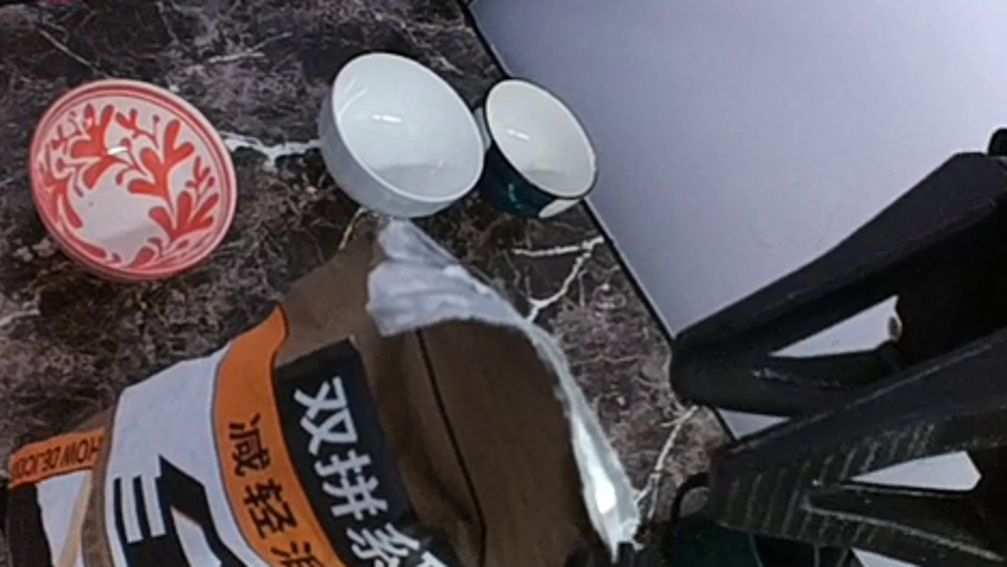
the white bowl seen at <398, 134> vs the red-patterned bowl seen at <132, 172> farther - The white bowl.
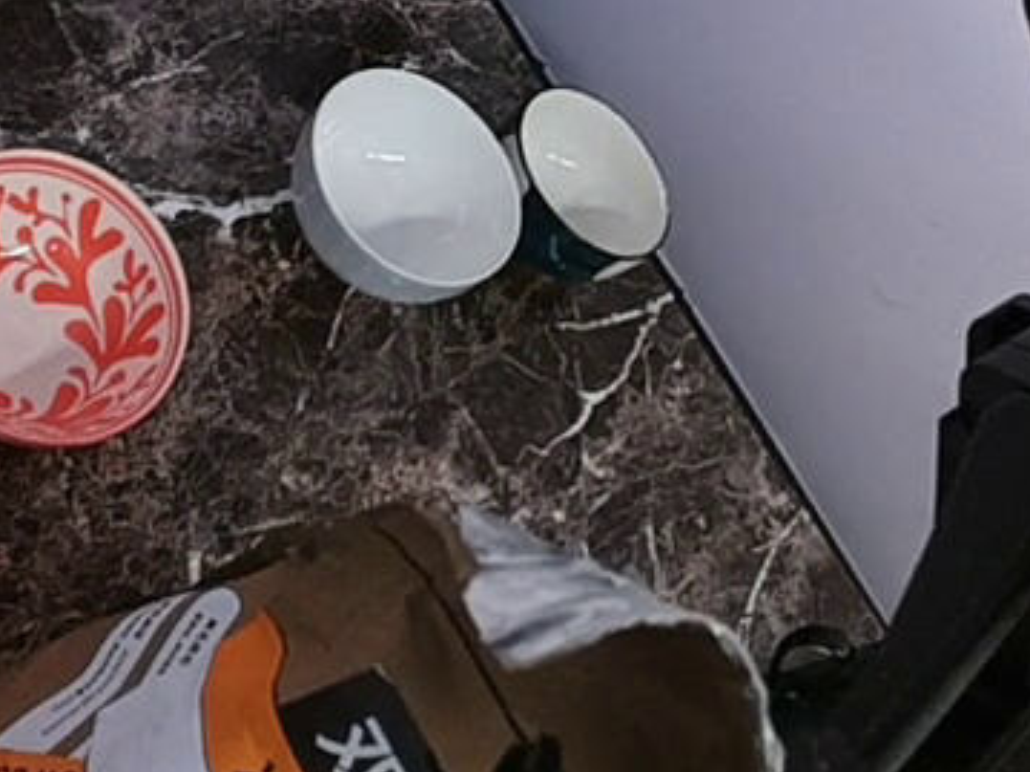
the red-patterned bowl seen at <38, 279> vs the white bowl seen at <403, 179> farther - The white bowl.
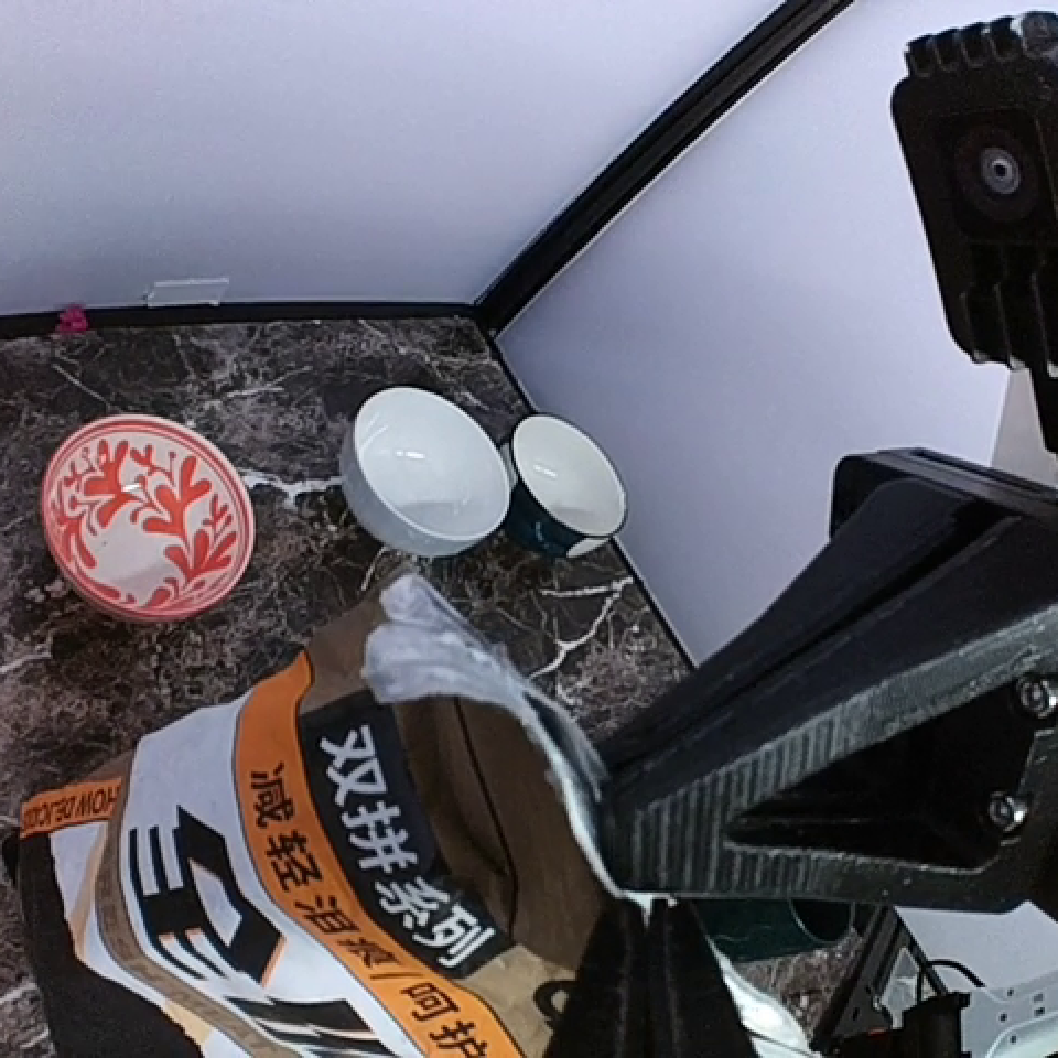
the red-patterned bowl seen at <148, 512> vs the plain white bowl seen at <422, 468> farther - The plain white bowl.
